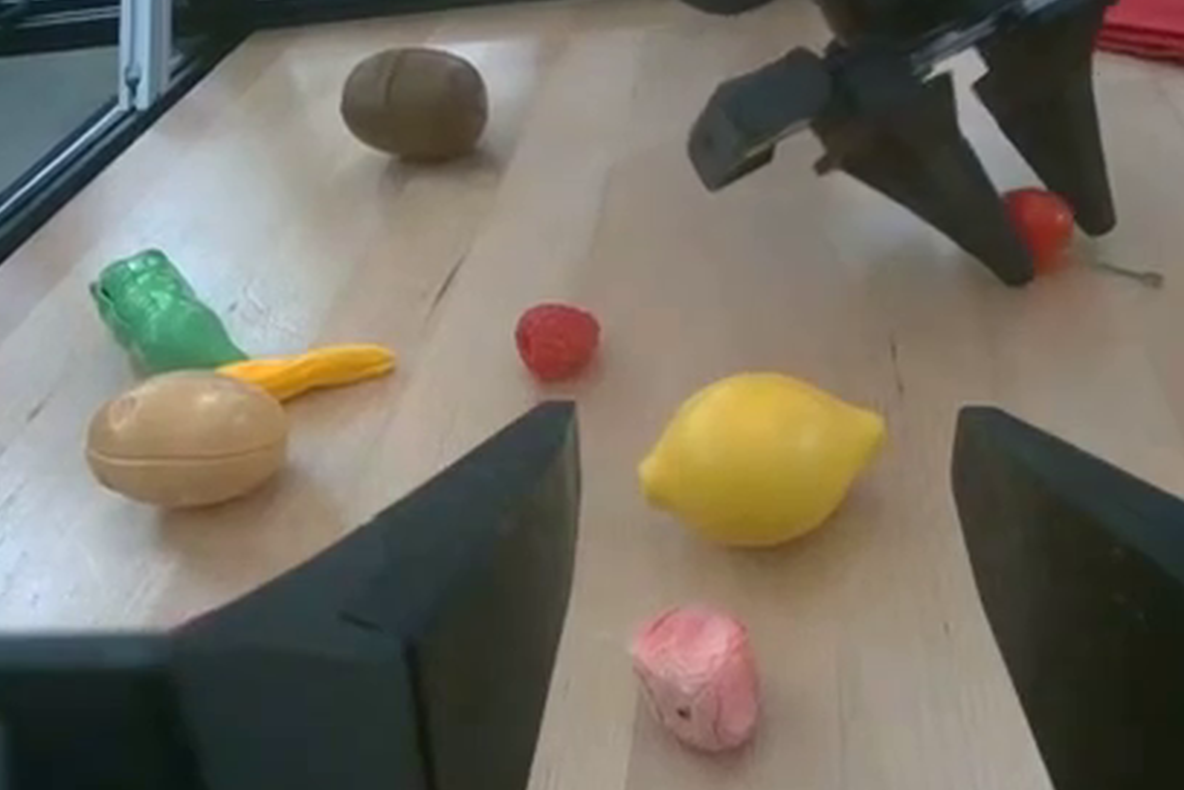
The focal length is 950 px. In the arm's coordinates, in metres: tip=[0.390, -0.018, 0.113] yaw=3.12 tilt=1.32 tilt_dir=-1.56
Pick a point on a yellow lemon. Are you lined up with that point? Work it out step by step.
Yellow lemon: at (761, 457)
Where the gripper would land, going straight down: below the image
Offset right in the image ~ -0.002 m
Offset up in the image ~ 0.088 m
Image right, in the arm's axes = (cos(yaw), sin(yaw)) = (cos(3.12), sin(3.12)) = (-1.000, 0.022)
Image up, in the arm's axes = (-sin(yaw), cos(yaw)) = (-0.022, -1.000)
Move = offset right * image right + offset up * image up = -0.002 * (-1.000, 0.022) + 0.088 * (-0.022, -1.000) = (0.000, -0.088) m
Goal = tip + move = (0.390, -0.018) + (0.000, -0.088) = (0.390, -0.106) m
Distance to move = sqrt(0.000**2 + (-0.088)**2) = 0.088 m
Lined up (within 0.02 m)? 0.088 >= 0.02, so no
